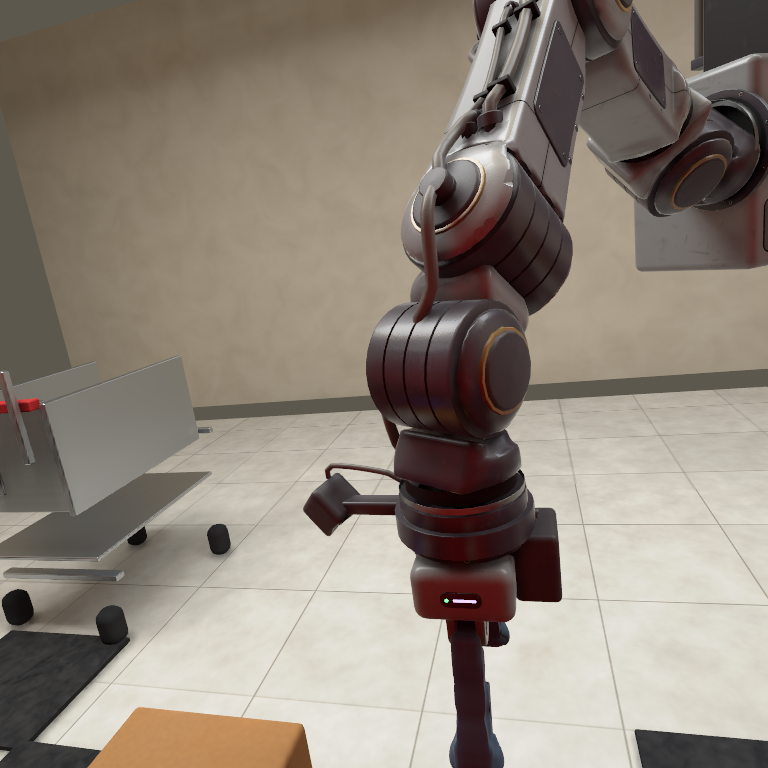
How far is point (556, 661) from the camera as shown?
1.888 meters

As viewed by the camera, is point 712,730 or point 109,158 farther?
point 109,158

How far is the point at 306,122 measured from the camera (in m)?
5.234

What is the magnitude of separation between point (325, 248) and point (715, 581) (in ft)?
14.387

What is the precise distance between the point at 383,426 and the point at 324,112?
3002mm

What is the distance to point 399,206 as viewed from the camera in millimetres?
5227

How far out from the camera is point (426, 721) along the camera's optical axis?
1.721 metres

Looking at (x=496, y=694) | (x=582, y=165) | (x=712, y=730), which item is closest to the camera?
(x=712, y=730)

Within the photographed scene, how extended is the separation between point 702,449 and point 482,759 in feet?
12.074

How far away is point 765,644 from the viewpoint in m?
1.837

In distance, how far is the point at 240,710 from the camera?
1866mm

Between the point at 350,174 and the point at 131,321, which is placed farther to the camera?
the point at 131,321

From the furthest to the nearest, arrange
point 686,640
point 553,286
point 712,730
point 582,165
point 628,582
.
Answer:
1. point 582,165
2. point 628,582
3. point 686,640
4. point 712,730
5. point 553,286

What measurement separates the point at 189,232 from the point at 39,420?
4.212 m

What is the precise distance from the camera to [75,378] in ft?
9.410

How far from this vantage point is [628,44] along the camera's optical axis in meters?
0.387

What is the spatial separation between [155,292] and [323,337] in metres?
2.000

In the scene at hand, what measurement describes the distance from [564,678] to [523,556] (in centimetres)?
186.3

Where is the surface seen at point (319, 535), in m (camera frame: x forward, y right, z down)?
(2.983, -0.349, 0.821)

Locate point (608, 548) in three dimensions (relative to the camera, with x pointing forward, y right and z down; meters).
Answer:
(2.498, 1.019, 0.747)

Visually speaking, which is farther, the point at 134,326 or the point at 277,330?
the point at 134,326

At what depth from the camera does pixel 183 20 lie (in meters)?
5.265

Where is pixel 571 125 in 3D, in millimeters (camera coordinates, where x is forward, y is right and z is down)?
(306, 104, -144)
